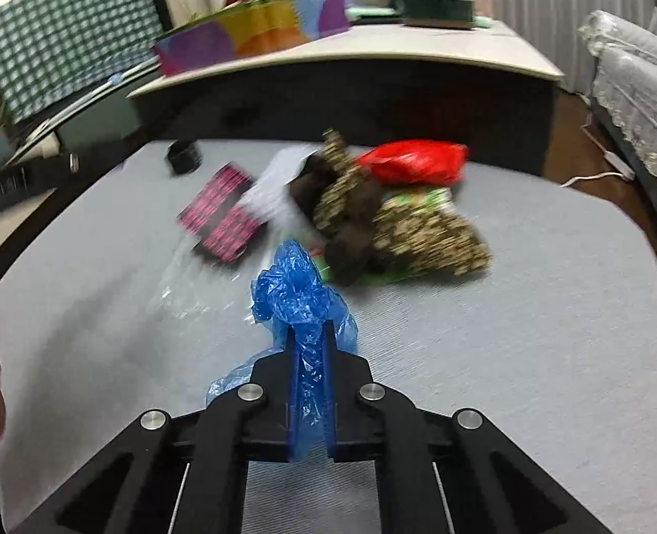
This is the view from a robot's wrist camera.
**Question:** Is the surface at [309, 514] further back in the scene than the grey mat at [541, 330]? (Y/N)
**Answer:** N

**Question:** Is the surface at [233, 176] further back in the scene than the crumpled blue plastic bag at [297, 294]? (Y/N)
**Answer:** Y

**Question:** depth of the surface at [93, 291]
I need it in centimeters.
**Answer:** 22.2 cm from the camera.

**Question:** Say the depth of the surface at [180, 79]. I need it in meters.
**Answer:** It's 0.336 m away.

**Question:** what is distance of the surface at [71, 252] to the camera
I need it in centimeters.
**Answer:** It's roughly 27.3 cm from the lens.

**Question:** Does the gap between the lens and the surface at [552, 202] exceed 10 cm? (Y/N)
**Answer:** Y

